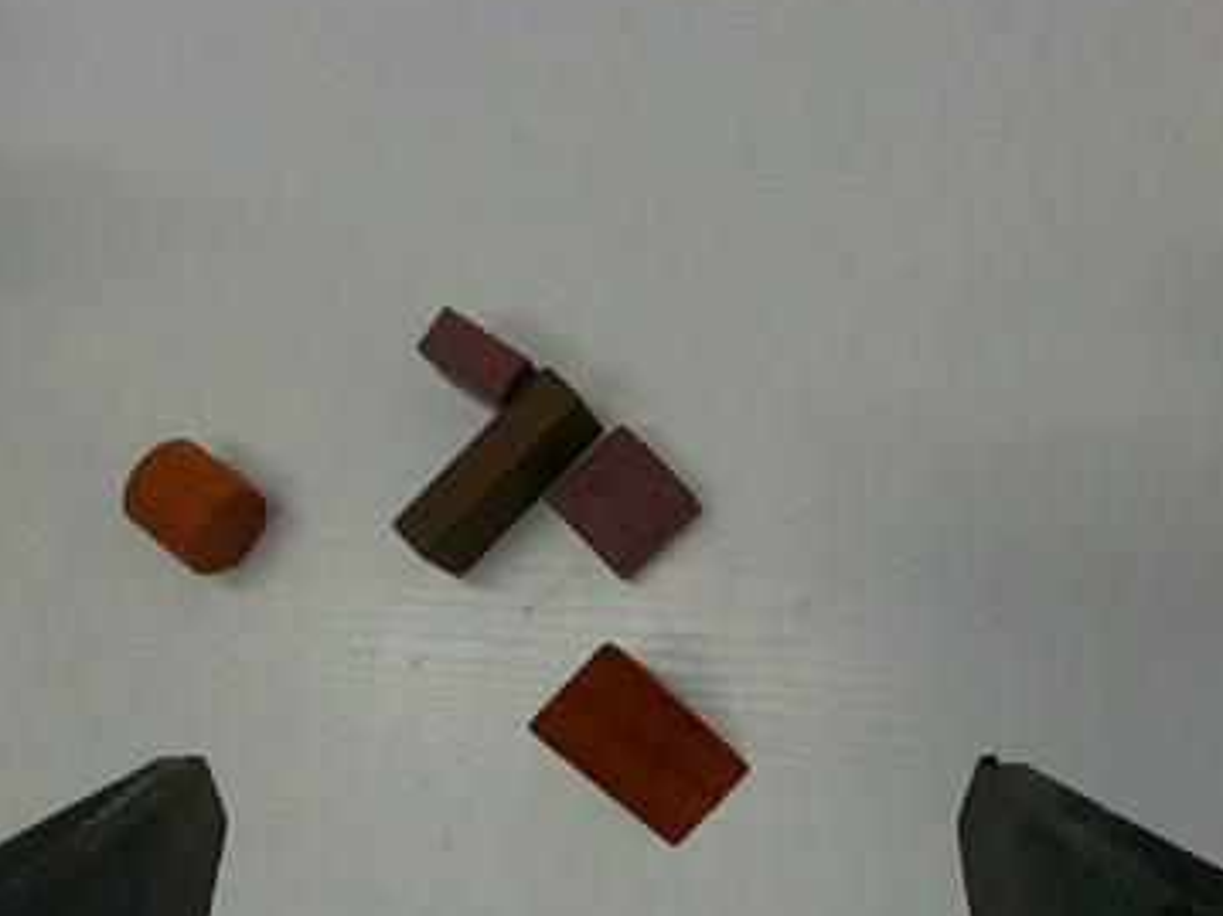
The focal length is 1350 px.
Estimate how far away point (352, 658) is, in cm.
38.2
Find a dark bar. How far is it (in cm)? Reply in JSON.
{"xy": [495, 471], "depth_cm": 35.0}
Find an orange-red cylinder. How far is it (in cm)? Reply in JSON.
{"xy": [192, 505], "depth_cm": 37.0}
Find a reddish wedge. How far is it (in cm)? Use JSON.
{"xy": [635, 747], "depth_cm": 33.6}
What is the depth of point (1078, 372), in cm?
35.0
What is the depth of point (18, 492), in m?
0.415
